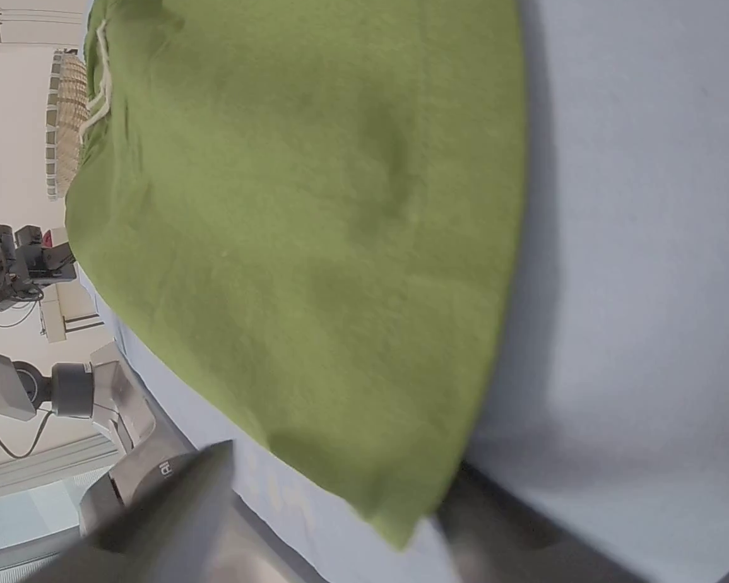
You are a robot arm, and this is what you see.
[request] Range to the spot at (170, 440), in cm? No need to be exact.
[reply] 25
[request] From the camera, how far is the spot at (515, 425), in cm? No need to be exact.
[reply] 7
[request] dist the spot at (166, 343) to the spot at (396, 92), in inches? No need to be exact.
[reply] 5
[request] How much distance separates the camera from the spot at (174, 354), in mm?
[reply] 127
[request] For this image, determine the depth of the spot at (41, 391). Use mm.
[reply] 312
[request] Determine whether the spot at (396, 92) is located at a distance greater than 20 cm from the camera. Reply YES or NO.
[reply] NO
